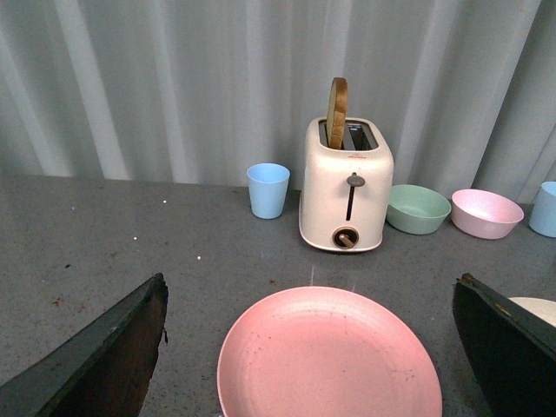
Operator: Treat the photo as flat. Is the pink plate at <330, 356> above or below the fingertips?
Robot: below
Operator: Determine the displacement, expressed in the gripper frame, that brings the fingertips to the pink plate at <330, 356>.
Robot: right by 0.052 m; down by 0.271 m; forward by 0.183 m
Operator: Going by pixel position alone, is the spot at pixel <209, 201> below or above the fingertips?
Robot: above
